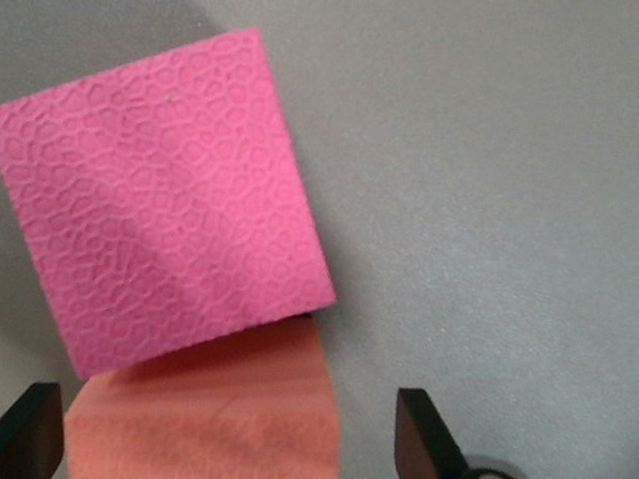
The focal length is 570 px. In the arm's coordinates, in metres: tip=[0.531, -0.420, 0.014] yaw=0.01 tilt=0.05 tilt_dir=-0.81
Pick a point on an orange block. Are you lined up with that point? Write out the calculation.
Orange block: at (202, 462)
Spot straight below the gripper: (229, 417)
Offset right in the picture ≈ -0.005 m
Offset up in the picture ≈ 0.011 m (measured parallel to the ground, though from here the point appears below the landing spot)
Picture right, in the arm's axes = (cos(yaw), sin(yaw)) = (cos(0.01), sin(0.01)) = (1.000, 0.010)
Picture up, in the arm's axes = (-sin(yaw), cos(yaw)) = (-0.010, 1.000)
Move = offset right · picture right + offset up · picture up = -0.005 · (1.000, 0.010) + 0.011 · (-0.010, 1.000) = (-0.005, 0.011) m
New position = tip + move = (0.531, -0.420) + (-0.005, 0.011) = (0.526, -0.409) m
Distance to move = √((-0.005)² + 0.011²) = 0.012 m
Lined up (within 0.02 m)? 0.012 < 0.02, so yes
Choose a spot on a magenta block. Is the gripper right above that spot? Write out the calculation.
Magenta block: at (154, 218)
Spot straight below the gripper: (229, 417)
Offset right in the picture ≈ -0.012 m
Offset up in the picture ≈ 0.064 m
Picture right, in the arm's axes = (cos(yaw), sin(yaw)) = (cos(0.01), sin(0.01)) = (1.000, 0.010)
Picture up, in the arm's axes = (-sin(yaw), cos(yaw)) = (-0.010, 1.000)
Move = offset right · picture right + offset up · picture up = -0.012 · (1.000, 0.010) + 0.064 · (-0.010, 1.000) = (-0.013, 0.064) m
New position = tip + move = (0.531, -0.420) + (-0.013, 0.064) = (0.518, -0.356) m
Distance to move = √((-0.013)² + 0.064²) = 0.065 m
Lined up (within 0.02 m)? 0.065 ≥ 0.02, so no
